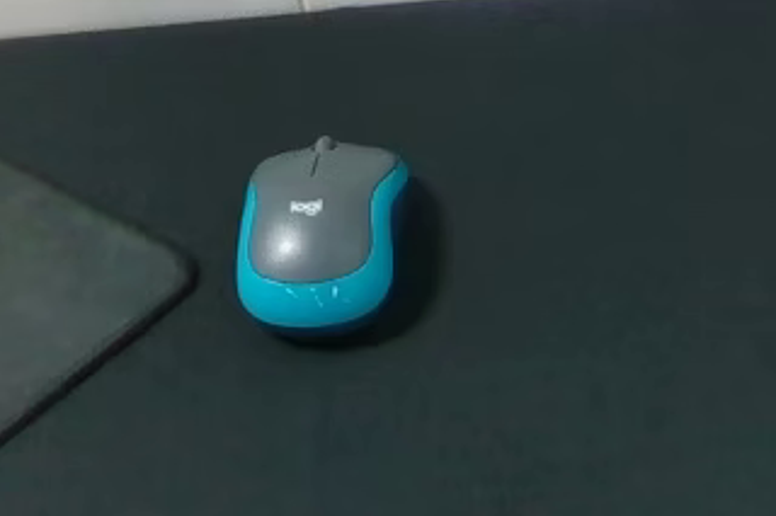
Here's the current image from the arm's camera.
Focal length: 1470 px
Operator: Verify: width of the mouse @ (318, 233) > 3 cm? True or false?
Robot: true
